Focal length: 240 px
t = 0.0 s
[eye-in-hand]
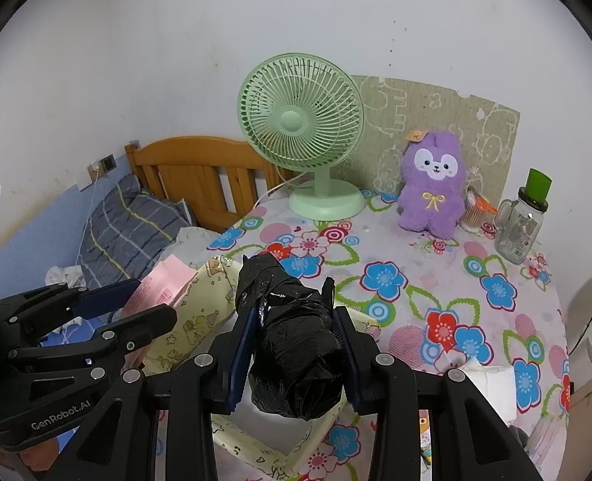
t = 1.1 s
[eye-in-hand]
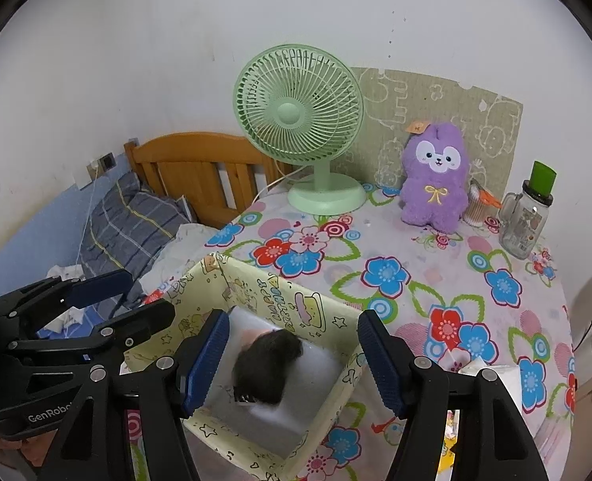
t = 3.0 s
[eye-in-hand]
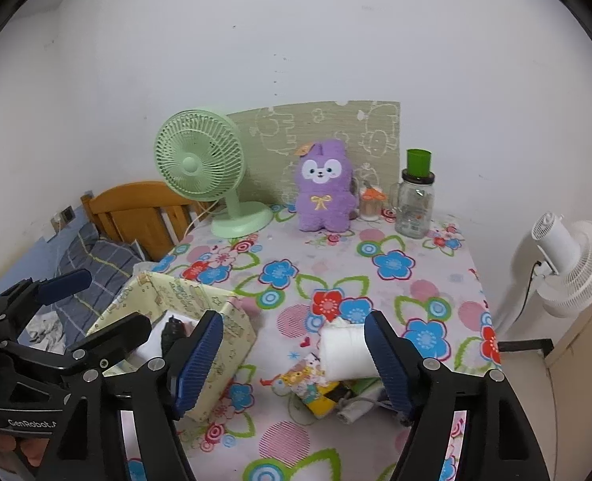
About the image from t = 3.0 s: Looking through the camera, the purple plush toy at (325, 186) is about 0.525 meters away.
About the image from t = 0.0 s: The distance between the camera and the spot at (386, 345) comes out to 0.269 meters.
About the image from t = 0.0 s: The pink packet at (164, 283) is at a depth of 0.143 meters.
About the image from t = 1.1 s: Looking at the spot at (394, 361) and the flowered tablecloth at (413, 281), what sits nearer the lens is the spot at (394, 361).
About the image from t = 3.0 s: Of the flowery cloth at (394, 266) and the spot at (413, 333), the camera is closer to the spot at (413, 333).
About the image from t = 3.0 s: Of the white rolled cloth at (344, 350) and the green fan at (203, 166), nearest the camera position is the white rolled cloth.
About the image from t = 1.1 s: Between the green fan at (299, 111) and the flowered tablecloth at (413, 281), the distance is 0.303 meters.
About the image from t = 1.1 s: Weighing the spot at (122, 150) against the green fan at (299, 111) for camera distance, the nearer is the green fan at (299, 111).
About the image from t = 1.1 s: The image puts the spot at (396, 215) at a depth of 0.463 meters.
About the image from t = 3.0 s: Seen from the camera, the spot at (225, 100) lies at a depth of 0.577 meters.
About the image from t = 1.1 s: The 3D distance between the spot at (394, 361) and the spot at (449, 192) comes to 0.407 meters.
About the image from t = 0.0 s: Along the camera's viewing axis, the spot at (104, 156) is 0.928 meters out.
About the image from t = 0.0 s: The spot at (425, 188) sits 0.406 meters from the camera.
